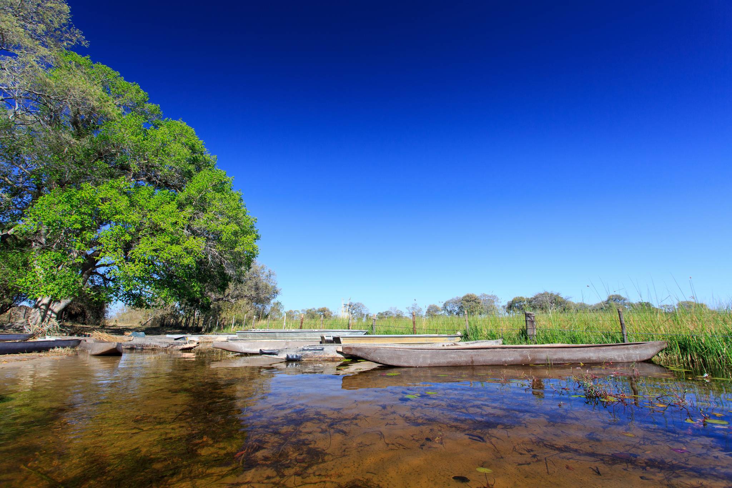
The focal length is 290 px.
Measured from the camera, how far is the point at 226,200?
16.1 m

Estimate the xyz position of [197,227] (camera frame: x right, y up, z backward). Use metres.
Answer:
(-8.62, 0.84, -14.91)

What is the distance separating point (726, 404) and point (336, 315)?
22.9 m

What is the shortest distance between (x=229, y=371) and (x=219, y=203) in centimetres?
1126

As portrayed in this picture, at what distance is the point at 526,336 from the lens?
1016cm

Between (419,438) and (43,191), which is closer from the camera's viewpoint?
(419,438)

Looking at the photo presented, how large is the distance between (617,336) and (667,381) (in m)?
4.54

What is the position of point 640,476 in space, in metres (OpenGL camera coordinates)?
(1.99, -1.69, -2.11)

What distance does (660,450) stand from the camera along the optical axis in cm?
251

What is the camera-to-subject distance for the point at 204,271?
685 inches

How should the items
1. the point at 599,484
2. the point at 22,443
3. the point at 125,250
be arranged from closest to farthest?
the point at 599,484
the point at 22,443
the point at 125,250

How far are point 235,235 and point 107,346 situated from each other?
819cm

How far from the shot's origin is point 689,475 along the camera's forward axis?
2127mm

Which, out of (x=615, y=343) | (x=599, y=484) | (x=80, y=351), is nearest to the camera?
(x=599, y=484)

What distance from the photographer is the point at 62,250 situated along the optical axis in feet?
39.9

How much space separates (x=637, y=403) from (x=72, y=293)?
58.7ft

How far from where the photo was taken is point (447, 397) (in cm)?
423

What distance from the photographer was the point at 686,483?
2.04m

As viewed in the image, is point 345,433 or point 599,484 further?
point 345,433

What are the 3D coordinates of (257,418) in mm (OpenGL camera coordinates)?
(-1268, -2035, -3408)

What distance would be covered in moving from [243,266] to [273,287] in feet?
43.1

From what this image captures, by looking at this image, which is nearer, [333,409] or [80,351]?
[333,409]

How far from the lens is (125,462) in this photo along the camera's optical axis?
2.37 metres
